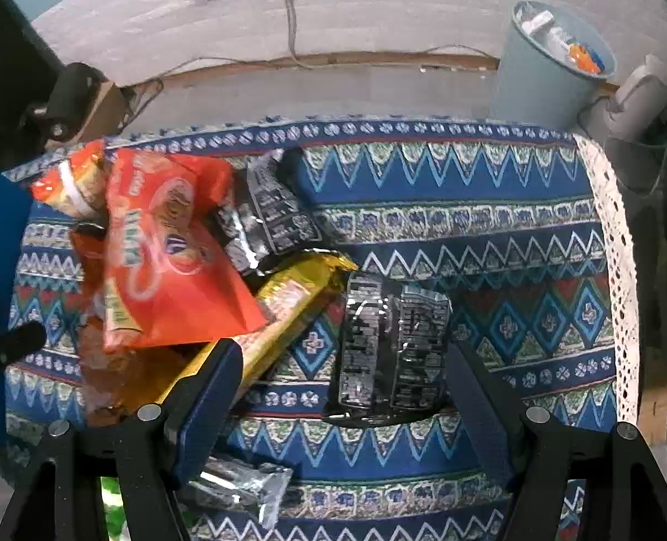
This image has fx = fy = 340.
- distance camera to the table @ (467, 178): 9.6 in
- greater camera distance (the red bag @ (164, 255), the gold bar @ (280, 311)): the gold bar
- closest to lens, the spot at (342, 107) or the light blue waste bin @ (550, 64): the light blue waste bin @ (550, 64)
- camera-to-spot at (271, 101) distance: 29.4 in
- larger camera distance the spot at (513, 69) or the silver packet @ (241, 486): the spot at (513, 69)
- d(the gold bar @ (280, 311), the light blue waste bin @ (550, 64)): 23.6 in
- which farther the spot at (351, 294) or the spot at (169, 21): the spot at (169, 21)
- the spot at (330, 496) camera depth: 8.0 in
